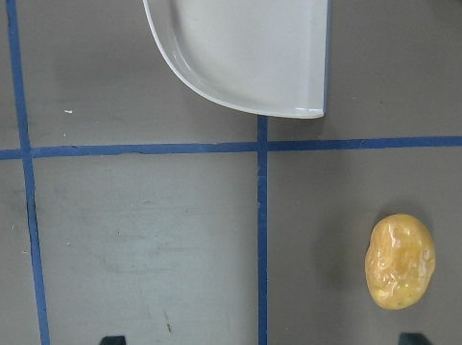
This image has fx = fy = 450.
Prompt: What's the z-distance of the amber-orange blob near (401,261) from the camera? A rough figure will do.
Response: 42 centimetres

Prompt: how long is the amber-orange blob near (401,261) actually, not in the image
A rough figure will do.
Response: 9 centimetres

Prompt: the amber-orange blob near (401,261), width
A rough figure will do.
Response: 7 centimetres

